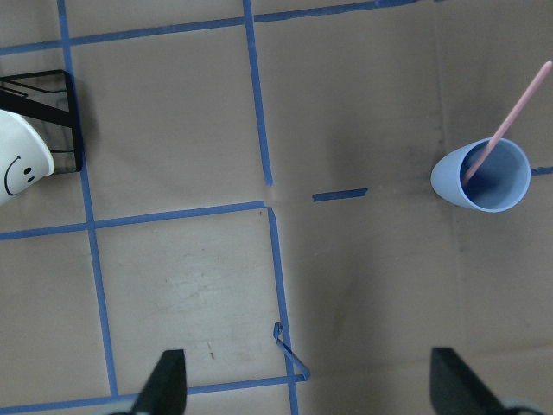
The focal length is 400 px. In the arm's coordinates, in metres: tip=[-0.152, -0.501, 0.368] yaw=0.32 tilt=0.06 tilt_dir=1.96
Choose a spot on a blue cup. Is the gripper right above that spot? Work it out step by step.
Blue cup: at (499, 183)
Going straight down, the gripper lands at: (289, 240)
Gap right in the image ≈ 0.242 m
Gap up in the image ≈ 0.072 m
Image right, in the arm's axes = (cos(yaw), sin(yaw)) = (cos(0.32), sin(0.32)) = (0.949, 0.315)
Image up, in the arm's axes = (-sin(yaw), cos(yaw)) = (-0.315, 0.949)
Move = gap right × image right + gap up × image up = 0.242 × (0.949, 0.315) + 0.072 × (-0.315, 0.949) = (0.207, 0.145) m
Target = tip + move = (-0.152, -0.501) + (0.207, 0.145) = (0.055, -0.356) m
Length of the move = √(0.207² + 0.145²) = 0.253 m
Lined up (within 0.02 m)? 0.253 ≥ 0.02, so no
